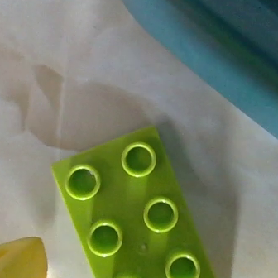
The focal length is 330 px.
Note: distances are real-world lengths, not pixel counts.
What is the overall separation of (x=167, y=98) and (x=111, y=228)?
4.3 centimetres

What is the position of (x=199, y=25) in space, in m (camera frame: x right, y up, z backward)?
(0.008, 0.015, -0.042)

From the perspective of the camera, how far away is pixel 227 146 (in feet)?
0.335

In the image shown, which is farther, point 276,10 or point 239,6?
point 276,10

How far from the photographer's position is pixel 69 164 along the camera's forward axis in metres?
0.093

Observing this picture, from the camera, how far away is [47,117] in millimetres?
103

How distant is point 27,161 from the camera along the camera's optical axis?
4.03 inches

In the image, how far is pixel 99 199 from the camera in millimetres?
91

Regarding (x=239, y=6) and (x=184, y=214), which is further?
(x=184, y=214)

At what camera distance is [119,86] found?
4.05 inches

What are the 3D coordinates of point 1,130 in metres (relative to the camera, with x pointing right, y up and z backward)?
(-0.041, 0.003, -0.103)

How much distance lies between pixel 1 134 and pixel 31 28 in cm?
3.4

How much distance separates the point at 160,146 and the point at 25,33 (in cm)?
5.5

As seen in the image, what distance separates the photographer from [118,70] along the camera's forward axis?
0.103m

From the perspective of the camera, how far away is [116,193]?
91 millimetres

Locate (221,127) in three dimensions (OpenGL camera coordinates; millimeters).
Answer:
(26, 4, -102)

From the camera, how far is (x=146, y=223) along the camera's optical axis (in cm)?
8.7

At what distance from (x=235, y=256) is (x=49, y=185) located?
0.204ft

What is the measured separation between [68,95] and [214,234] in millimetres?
63

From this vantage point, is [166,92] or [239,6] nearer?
[239,6]

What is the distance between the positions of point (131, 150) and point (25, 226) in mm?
41
